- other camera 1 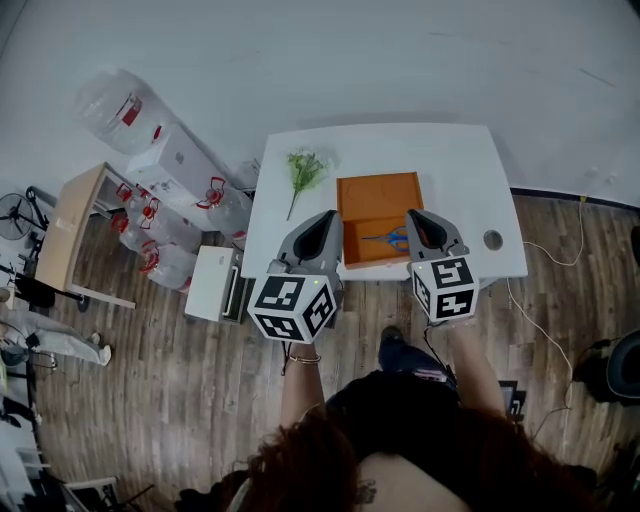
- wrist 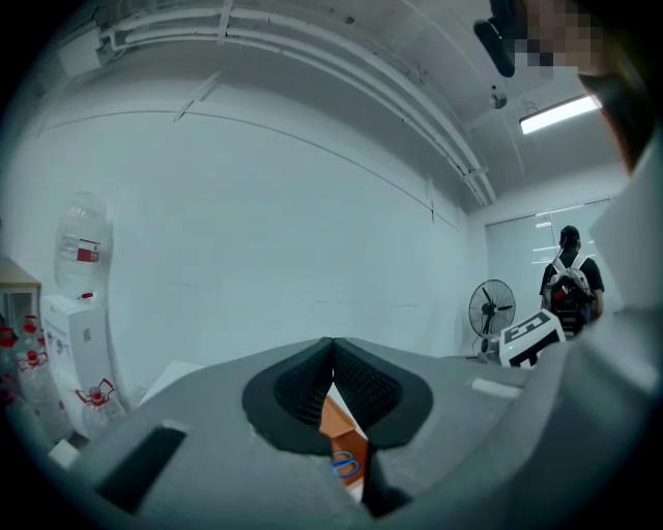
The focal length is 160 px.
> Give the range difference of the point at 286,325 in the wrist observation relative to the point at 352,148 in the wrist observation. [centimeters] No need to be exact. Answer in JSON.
{"result_cm": -37}
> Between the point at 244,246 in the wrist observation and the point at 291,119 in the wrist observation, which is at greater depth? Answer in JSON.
{"result": "point at 291,119 in the wrist observation"}
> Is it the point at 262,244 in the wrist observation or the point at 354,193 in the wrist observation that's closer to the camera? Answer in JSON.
{"result": "point at 262,244 in the wrist observation"}
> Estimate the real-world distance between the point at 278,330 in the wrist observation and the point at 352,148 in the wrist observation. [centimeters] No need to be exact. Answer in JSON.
{"result_cm": 152}
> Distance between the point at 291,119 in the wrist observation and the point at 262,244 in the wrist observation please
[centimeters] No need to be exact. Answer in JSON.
{"result_cm": 104}
